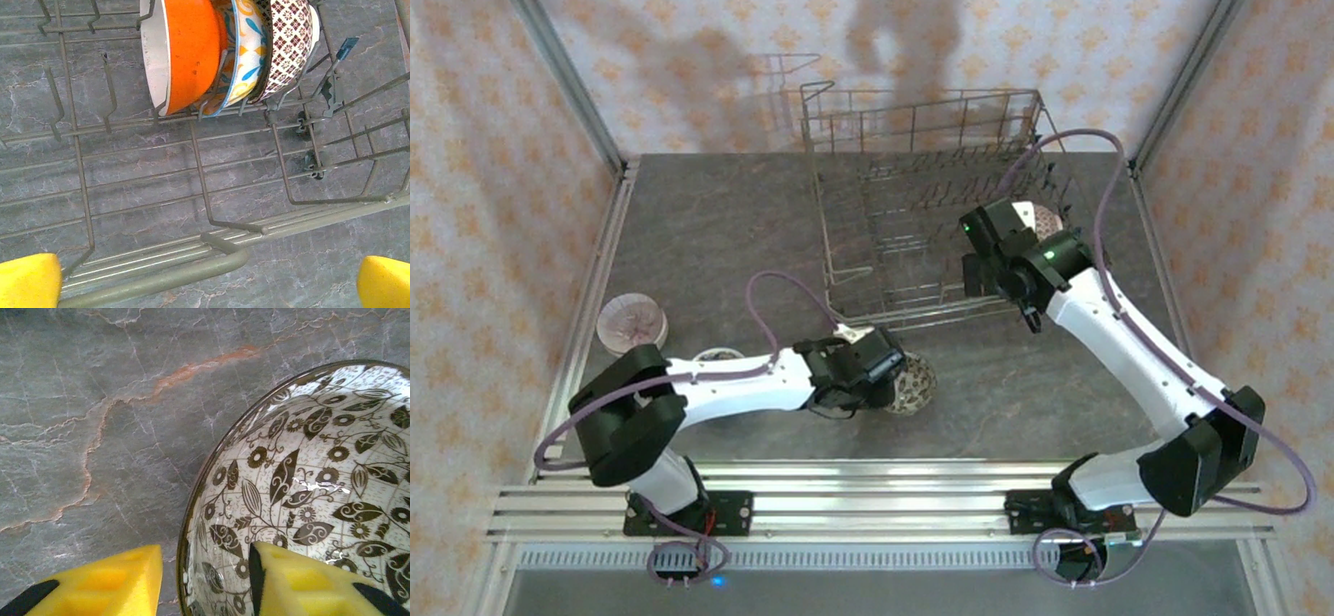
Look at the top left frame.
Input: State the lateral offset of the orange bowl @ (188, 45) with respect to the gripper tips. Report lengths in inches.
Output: 0.6 in left.
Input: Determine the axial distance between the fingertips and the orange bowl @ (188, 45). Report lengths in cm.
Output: About 14.9 cm.
